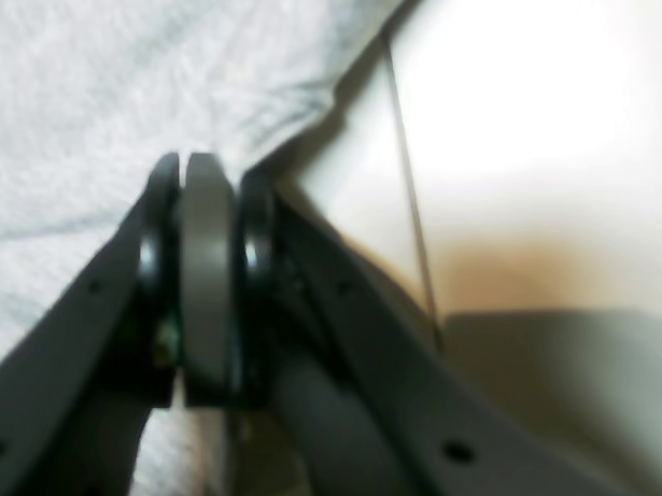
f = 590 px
Checking: how far is the surface at x=653, y=415 from my camera right now?

10.7 cm.

In terms of depth, which comes first from the camera: the surface at x=256, y=103 or the surface at x=66, y=142?

The surface at x=256, y=103.

Report the depth value at the surface at x=593, y=337.

10.8 cm.

Estimate how far from the lens the surface at x=398, y=349 is.

7.5 cm.

From where this photo was taken, how far away is the surface at x=88, y=314?

7.4 cm.

